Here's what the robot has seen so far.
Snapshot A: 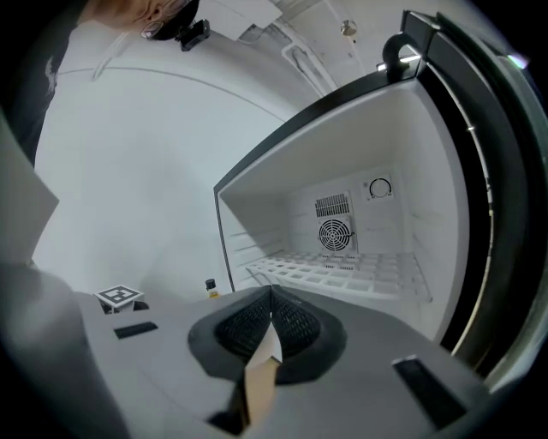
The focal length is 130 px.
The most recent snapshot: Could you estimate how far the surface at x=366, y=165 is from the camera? 21 cm
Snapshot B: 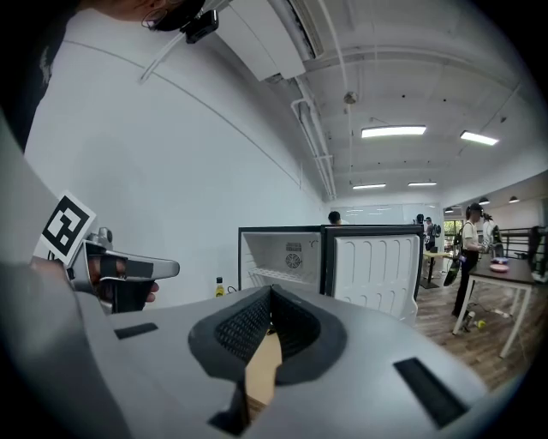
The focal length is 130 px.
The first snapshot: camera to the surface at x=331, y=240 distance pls 30 cm
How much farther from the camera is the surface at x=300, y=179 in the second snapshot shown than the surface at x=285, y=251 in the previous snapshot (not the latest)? 198 cm
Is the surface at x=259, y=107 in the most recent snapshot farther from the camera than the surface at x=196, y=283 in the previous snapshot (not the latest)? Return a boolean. true
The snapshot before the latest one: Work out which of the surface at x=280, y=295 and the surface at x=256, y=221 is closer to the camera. the surface at x=280, y=295
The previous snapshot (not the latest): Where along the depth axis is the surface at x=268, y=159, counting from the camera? 17 cm
